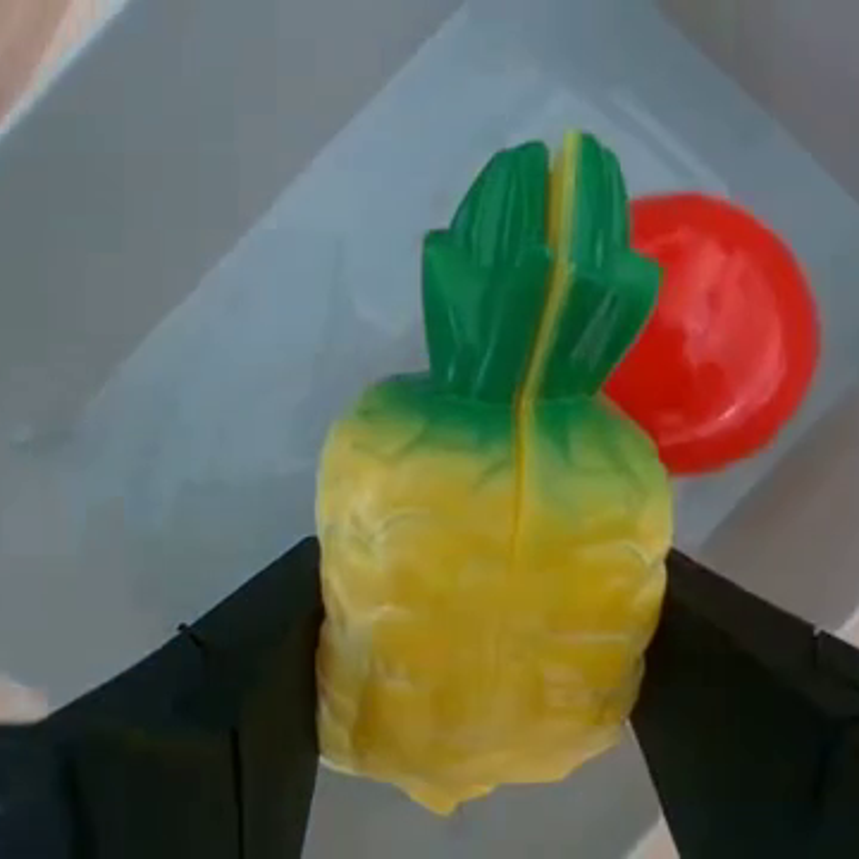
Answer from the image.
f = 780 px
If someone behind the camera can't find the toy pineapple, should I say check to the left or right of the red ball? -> left
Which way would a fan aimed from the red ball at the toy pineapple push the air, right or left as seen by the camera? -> left
